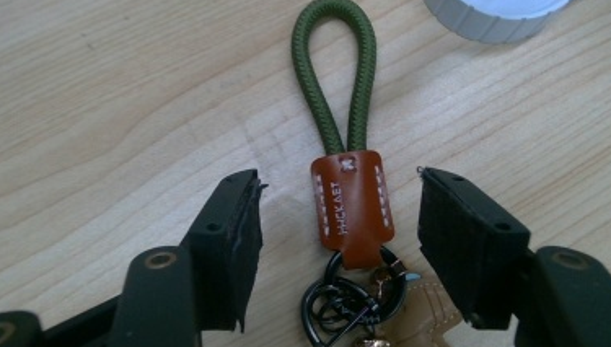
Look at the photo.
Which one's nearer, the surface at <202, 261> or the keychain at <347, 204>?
the surface at <202, 261>

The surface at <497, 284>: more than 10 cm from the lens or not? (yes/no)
no

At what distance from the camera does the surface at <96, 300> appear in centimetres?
approx. 12.6 cm

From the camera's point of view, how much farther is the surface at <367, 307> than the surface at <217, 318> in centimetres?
approx. 4.7 cm

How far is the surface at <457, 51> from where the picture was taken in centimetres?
approx. 14.3 cm

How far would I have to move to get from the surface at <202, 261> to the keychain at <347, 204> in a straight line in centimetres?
approx. 6.2 cm

